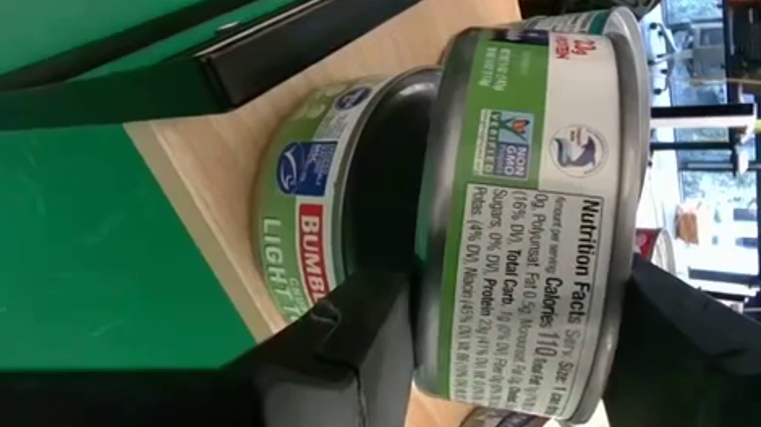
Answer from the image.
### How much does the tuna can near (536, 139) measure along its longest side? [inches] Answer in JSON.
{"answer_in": 2.8}

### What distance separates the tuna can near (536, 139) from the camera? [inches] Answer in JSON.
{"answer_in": 3.4}

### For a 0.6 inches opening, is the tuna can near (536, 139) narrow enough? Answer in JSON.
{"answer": false}

